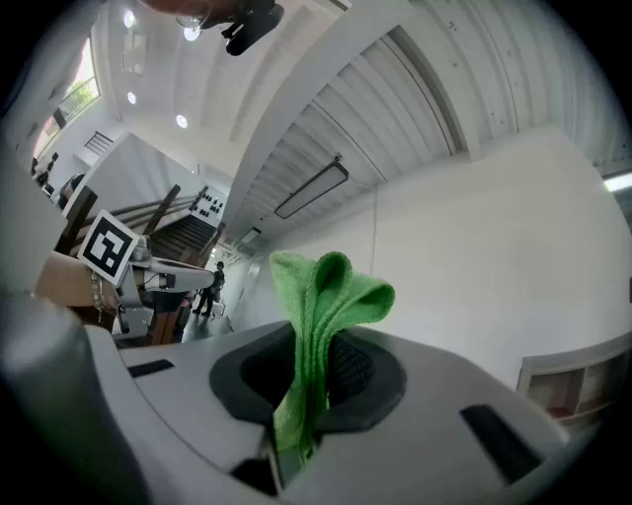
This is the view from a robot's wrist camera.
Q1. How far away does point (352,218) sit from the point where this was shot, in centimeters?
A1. 210.0 centimeters

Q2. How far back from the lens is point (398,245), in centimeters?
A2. 127.2 centimeters

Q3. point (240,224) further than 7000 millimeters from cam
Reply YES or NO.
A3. NO

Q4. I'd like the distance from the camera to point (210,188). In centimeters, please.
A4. 370.6 centimeters

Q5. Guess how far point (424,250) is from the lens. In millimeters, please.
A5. 1049 millimeters

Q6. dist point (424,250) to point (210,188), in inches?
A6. 198.8 inches

